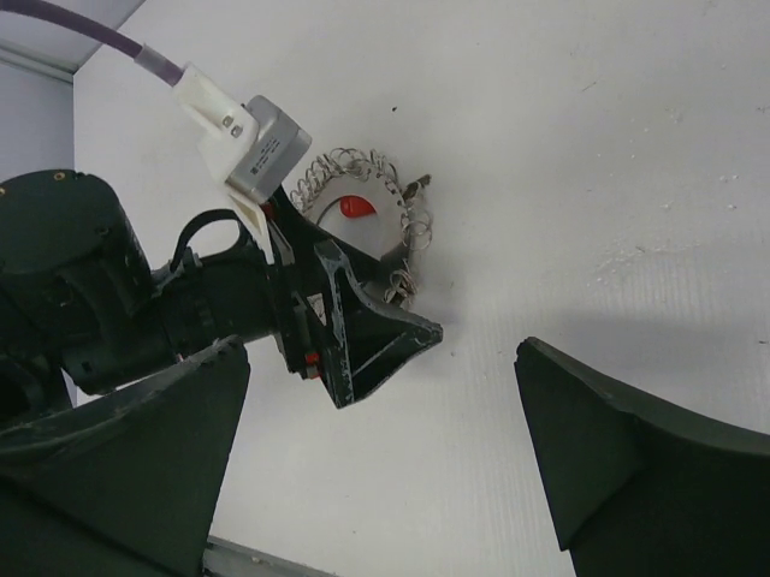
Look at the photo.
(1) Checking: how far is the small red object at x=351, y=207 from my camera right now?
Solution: 396 mm
